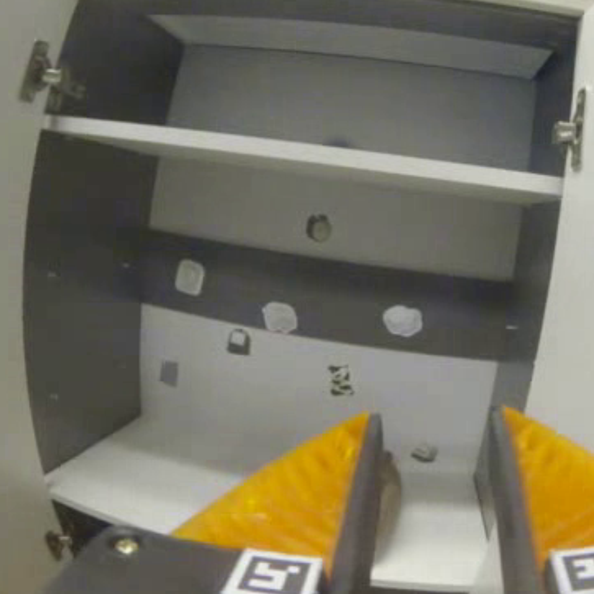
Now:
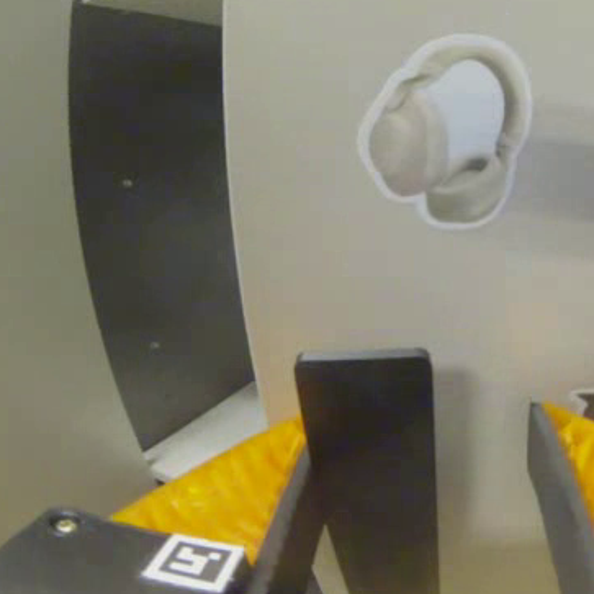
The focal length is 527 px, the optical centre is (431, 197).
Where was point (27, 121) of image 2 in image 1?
[0, 227]
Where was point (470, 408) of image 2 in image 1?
hidden
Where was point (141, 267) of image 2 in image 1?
[53, 337]
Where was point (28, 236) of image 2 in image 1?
out of view
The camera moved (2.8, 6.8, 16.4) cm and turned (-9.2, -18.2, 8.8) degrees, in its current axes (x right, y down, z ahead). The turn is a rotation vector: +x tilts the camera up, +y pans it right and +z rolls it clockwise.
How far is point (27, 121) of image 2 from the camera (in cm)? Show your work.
Same point in image 1: (0, 227)
Lens distortion: too large to triangulate
Depth by eye ~ 26.3 cm
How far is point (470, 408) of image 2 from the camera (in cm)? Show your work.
Same point in image 1: hidden, so can't triangulate
Depth by eye ~ 15.8 cm
